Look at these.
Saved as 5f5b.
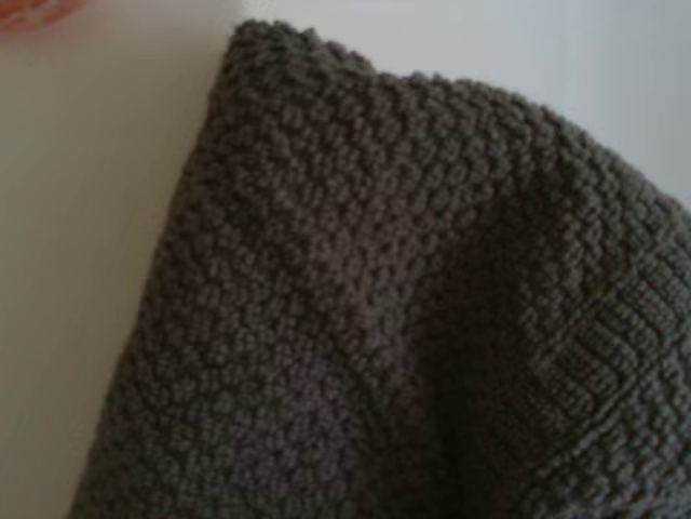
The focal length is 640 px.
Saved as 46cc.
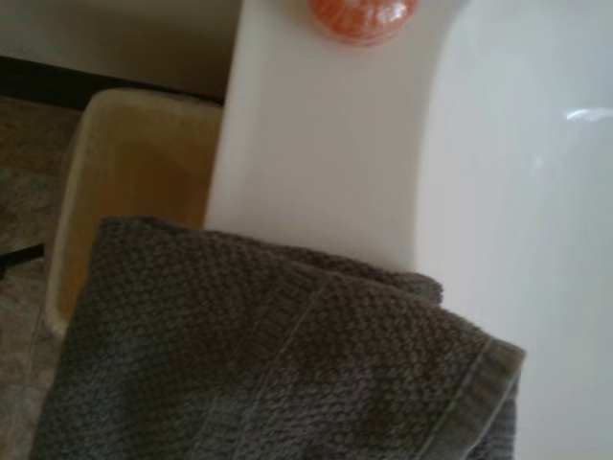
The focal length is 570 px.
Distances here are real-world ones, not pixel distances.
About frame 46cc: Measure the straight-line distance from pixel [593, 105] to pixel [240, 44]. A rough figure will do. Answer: 24 cm
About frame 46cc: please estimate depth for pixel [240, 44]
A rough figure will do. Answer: 29 cm
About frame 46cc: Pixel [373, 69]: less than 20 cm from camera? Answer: no
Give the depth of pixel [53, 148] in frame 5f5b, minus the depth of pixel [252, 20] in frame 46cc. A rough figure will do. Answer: -14 cm
